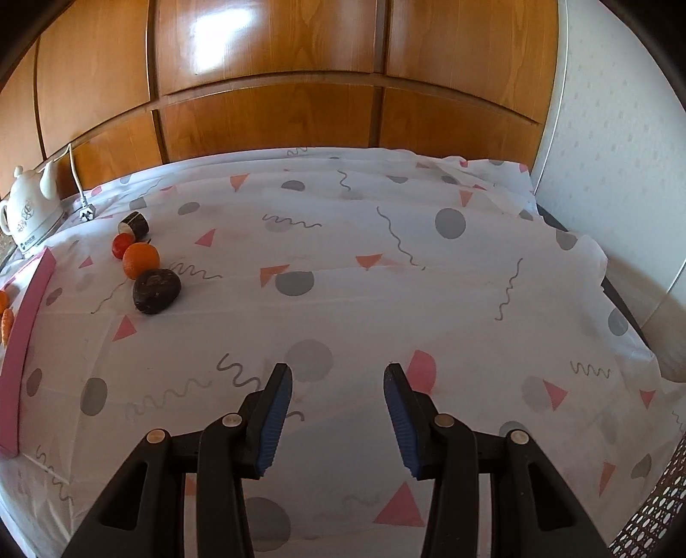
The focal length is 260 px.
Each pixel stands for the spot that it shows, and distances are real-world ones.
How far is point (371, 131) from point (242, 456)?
46.9 cm

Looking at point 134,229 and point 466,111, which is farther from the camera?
point 466,111

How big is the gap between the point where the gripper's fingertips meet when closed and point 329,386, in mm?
23

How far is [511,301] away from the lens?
197mm

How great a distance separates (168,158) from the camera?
36.3 centimetres

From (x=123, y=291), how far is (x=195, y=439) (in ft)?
0.674

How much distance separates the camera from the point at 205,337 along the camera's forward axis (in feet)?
0.547

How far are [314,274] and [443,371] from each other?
0.124 m

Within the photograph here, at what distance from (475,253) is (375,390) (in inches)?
6.59

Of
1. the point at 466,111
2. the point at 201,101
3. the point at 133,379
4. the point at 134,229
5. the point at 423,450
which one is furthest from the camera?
the point at 466,111

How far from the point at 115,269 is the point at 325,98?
0.386 meters

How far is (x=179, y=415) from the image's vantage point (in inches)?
4.93

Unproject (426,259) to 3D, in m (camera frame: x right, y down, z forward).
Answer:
(0.081, -0.036, 0.229)

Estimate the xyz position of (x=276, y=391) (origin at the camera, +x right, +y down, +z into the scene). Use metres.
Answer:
(-0.022, 0.034, 0.091)

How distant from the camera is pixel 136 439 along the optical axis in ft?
0.352

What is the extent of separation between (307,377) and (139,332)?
13.8cm

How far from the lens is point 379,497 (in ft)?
0.334

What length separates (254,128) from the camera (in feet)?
1.174

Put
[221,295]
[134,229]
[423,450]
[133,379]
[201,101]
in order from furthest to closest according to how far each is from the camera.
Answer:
[201,101] > [134,229] > [221,295] > [133,379] > [423,450]

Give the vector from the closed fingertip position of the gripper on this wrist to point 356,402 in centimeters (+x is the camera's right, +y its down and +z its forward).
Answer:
(1.0, 2.1, 1.1)

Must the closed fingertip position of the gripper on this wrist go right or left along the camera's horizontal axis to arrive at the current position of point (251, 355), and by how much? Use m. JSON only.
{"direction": "left", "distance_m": 0.056}

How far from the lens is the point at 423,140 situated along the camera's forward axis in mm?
393

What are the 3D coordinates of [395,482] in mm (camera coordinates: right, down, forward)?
(30, 92, 108)

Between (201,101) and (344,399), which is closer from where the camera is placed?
(344,399)

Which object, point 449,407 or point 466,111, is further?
point 466,111

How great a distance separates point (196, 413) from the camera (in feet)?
0.420

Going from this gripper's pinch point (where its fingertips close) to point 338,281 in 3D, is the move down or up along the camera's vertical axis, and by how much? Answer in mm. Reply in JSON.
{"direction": "up", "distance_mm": 51}
